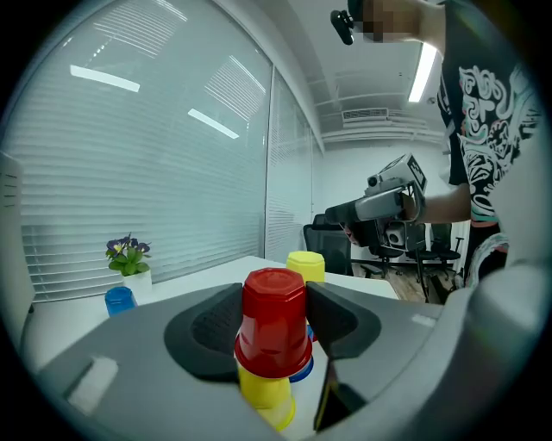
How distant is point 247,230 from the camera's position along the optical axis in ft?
2.19

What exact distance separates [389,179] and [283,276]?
0.23 metres

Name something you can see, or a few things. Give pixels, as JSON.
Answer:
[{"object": "yellow cup", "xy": [262, 391]}]

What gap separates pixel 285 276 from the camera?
10.0 centimetres

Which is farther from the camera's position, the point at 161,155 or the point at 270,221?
the point at 270,221

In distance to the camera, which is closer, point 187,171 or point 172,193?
point 172,193

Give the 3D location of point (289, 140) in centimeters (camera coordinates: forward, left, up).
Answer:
(106.6, -11.3, 71.0)

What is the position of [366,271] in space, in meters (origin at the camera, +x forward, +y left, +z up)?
(0.873, -0.718, -0.420)

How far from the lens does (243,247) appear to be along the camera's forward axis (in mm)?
641

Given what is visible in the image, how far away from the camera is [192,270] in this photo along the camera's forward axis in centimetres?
39.7

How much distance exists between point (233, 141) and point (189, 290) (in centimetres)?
60.9

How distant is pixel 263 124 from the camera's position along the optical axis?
71.7 centimetres

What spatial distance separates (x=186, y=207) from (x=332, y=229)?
1.27 metres

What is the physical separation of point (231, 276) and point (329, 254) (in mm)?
1087

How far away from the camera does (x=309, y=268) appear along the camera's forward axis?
5.61 inches

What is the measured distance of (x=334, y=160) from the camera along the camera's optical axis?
2.65 m

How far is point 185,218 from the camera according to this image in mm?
383

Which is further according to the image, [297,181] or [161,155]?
[297,181]
